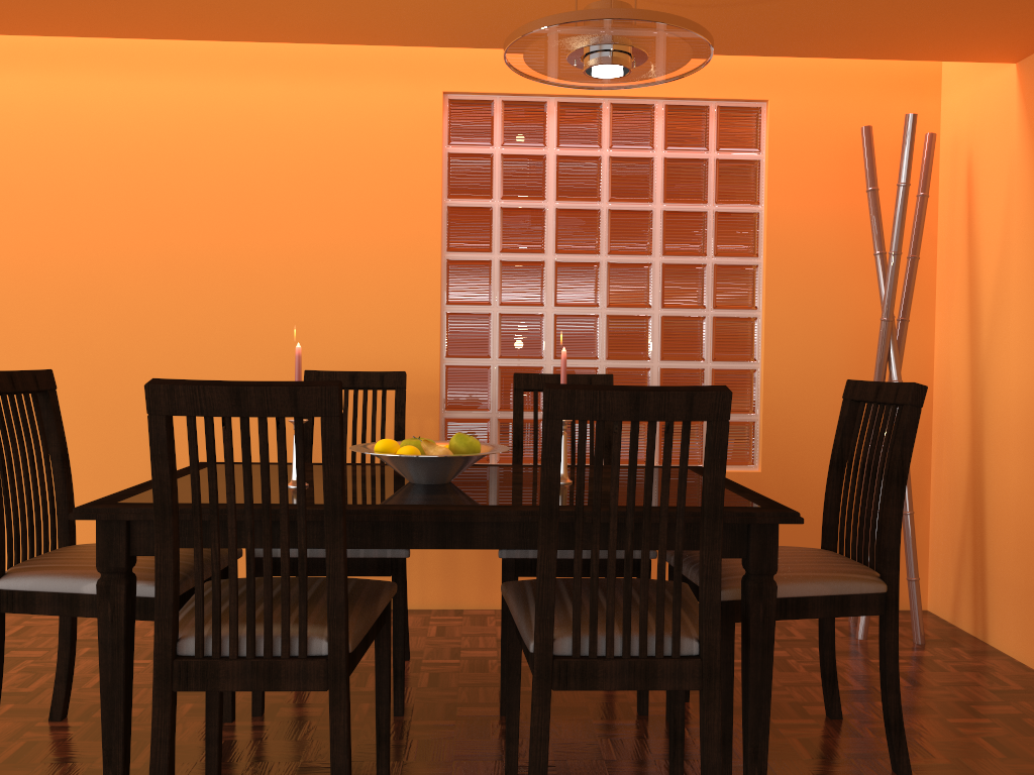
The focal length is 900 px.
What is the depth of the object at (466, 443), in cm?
189.9
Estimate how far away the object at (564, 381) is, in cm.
190.5
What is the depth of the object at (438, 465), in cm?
189.4
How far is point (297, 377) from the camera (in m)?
1.78
